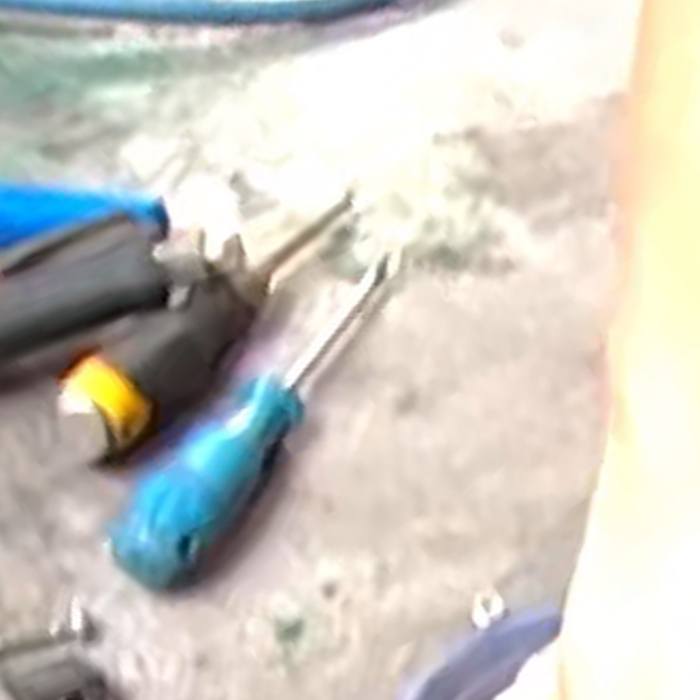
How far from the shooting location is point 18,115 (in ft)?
2.426

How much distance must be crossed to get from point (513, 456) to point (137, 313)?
139 mm

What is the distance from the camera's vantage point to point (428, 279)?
0.645 m

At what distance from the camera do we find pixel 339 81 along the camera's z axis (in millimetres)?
792

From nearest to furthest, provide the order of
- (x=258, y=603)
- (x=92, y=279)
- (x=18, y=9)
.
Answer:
(x=258, y=603)
(x=92, y=279)
(x=18, y=9)

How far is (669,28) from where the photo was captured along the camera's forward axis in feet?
1.013

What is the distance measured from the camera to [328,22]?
83.3cm

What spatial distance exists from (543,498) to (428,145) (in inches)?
9.57

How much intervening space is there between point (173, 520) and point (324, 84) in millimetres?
353

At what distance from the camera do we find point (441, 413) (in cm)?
58.3

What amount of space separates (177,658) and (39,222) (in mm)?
213

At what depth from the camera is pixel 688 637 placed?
0.268 meters

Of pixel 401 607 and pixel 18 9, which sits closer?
pixel 401 607

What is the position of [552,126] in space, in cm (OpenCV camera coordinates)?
(9.3, -10.2, 77.3)

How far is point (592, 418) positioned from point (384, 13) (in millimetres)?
337

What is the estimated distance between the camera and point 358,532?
52.8 cm

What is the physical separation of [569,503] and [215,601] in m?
0.129

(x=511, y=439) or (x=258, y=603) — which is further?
(x=511, y=439)

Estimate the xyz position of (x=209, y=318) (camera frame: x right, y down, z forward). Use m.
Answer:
(-0.050, -0.011, 0.585)

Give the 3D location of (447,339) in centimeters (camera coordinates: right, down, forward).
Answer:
(3.7, -0.4, 62.1)

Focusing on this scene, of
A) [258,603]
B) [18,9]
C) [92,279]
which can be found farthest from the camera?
[18,9]

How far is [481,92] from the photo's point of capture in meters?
0.795
